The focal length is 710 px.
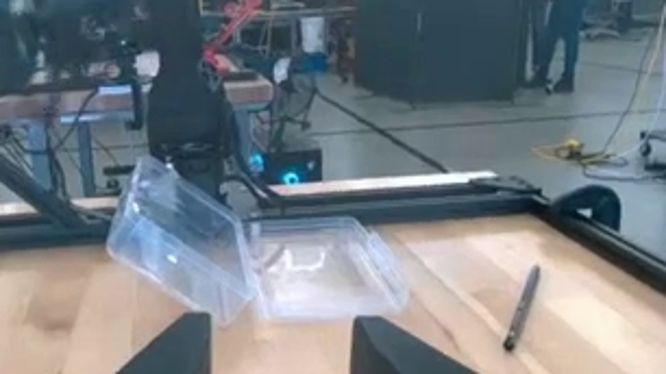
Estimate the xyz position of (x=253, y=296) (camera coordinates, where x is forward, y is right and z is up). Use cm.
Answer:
(59.9, -7.0, -9.5)

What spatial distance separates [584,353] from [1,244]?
57.4 centimetres

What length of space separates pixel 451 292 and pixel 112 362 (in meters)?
0.29

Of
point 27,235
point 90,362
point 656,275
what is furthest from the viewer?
point 27,235

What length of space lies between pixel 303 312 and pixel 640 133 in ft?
14.55

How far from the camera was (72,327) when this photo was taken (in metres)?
0.54

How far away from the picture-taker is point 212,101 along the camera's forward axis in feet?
2.26

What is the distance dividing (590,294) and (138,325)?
0.38 metres

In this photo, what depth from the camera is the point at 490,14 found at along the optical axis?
5.40 m

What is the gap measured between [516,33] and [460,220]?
487.3 cm

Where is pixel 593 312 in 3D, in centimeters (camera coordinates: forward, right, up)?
(58.5, 20.1, -10.0)

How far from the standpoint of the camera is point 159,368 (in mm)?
79

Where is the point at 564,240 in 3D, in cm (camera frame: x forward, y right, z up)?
(75.1, 22.9, -5.6)

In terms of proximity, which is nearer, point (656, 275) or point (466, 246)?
point (656, 275)

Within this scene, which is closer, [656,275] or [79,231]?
[656,275]

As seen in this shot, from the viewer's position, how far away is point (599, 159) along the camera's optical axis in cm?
425.1

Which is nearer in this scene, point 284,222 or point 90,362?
point 90,362

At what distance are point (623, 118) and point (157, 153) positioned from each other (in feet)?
15.44

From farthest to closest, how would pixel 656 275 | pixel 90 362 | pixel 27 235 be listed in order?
pixel 27 235 > pixel 656 275 > pixel 90 362

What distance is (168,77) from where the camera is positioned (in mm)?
671

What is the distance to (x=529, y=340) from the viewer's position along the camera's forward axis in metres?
0.54

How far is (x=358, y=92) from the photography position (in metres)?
5.70

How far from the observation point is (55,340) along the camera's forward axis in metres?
0.52
